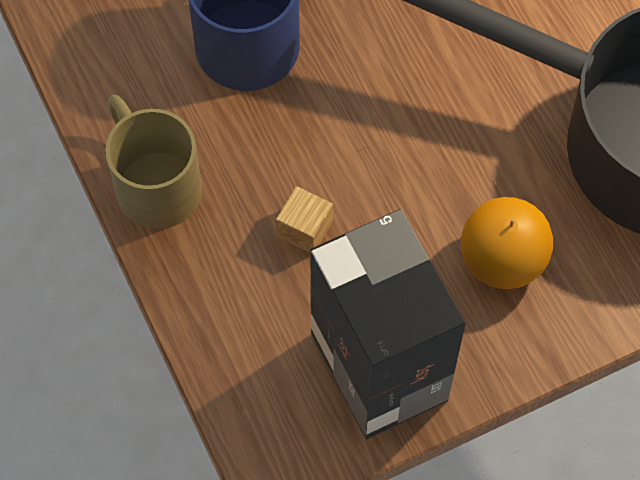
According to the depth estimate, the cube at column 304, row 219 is 1.31 metres from the camera.
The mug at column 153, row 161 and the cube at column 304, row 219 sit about 0.15 metres from each other.
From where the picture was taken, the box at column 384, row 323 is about 1.13 metres away.
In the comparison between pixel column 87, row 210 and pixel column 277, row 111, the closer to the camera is pixel column 277, row 111.
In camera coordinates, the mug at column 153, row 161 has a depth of 1.36 metres.
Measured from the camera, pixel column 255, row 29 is 1.31 metres away.
